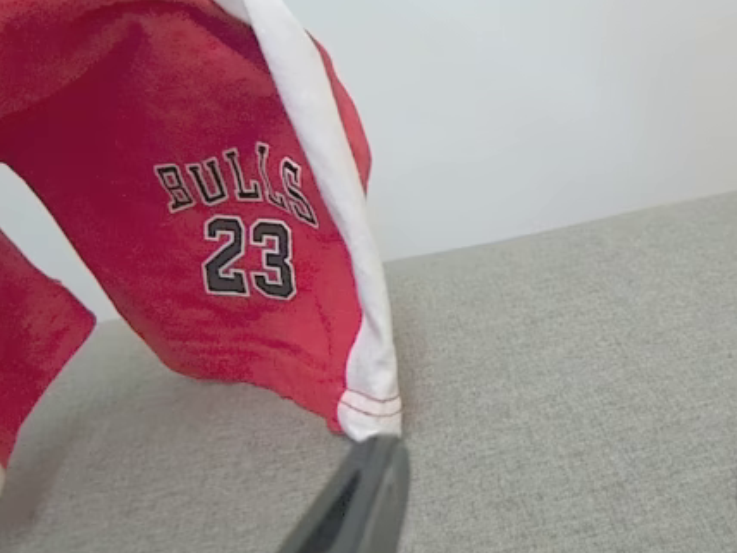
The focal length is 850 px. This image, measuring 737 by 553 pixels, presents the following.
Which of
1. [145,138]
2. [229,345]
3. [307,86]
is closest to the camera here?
[307,86]

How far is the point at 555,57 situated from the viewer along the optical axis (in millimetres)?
613

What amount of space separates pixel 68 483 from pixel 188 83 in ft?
0.472

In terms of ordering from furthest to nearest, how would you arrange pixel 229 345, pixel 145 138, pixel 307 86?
pixel 229 345
pixel 145 138
pixel 307 86

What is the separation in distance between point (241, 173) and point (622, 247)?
20.0cm

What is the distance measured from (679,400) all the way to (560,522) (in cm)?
7.1

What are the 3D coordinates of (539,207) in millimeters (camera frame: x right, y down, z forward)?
(131, -54, 656)

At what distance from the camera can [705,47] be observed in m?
0.609

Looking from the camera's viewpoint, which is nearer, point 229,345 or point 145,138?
point 145,138

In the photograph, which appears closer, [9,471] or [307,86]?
[307,86]

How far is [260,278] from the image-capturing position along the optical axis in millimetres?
336

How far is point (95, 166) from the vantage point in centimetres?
31.9

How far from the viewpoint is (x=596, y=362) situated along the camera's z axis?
0.319 metres

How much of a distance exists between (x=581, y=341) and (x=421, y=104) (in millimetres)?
331

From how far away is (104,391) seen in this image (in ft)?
1.265

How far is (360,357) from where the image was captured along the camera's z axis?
0.295 meters

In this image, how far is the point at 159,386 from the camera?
380 mm

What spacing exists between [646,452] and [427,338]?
0.411 ft

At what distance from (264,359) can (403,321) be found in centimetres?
6.8

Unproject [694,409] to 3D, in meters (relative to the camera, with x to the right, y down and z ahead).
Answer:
(0.111, 0.045, 0.277)

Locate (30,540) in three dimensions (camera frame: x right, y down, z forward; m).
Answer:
(-0.105, 0.085, 0.297)

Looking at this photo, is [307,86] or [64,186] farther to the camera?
[64,186]

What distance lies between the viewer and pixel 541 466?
0.880ft
